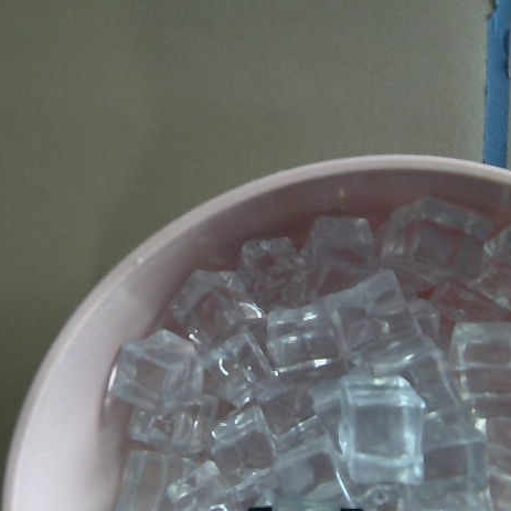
**Question:** Which half of the photo would you search to find the part of the pink bowl at x=75, y=440, right or left?
a) left b) right
**Answer:** a

**Question:** Between the ice and the image centre, which has the larger pixel x-coordinate, the object or the centre?
a) the object b) the centre
**Answer:** a

**Question:** If the pink bowl at x=75, y=440 slid sideways at a constant speed, which way, right or left, would get it out of the photo later?
a) right b) left
**Answer:** a

